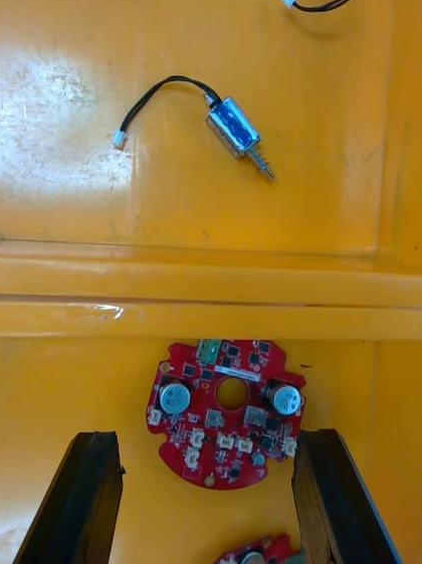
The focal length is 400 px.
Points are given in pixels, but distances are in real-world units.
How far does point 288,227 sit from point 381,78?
0.107m

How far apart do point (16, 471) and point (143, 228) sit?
0.515 feet

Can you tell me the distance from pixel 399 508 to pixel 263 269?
173mm

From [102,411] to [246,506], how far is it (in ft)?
0.355

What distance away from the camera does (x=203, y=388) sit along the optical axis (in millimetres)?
231

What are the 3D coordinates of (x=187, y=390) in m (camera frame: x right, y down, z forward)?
(-0.012, 0.057, 0.213)

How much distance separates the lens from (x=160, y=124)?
21.8cm

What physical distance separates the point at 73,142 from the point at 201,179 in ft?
0.242

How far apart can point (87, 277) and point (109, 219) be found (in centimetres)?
6.9

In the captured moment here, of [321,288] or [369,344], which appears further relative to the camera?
[369,344]

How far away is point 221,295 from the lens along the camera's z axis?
0.554 feet

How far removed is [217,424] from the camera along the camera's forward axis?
0.756 ft

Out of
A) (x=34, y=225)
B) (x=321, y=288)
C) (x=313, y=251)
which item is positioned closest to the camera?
(x=321, y=288)

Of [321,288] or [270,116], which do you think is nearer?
[321,288]

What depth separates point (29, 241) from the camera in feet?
0.711

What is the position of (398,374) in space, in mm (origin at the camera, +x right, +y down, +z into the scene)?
(110, 54, 235)

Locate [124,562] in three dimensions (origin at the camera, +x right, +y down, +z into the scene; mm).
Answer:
(-52, 169, 247)

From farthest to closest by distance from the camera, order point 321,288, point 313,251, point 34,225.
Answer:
point 313,251
point 34,225
point 321,288

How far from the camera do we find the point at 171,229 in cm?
22.6

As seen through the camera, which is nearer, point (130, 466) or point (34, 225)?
point (34, 225)

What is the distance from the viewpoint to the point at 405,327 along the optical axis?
0.182 meters

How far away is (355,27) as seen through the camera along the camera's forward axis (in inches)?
8.86

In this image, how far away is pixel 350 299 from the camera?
0.176m
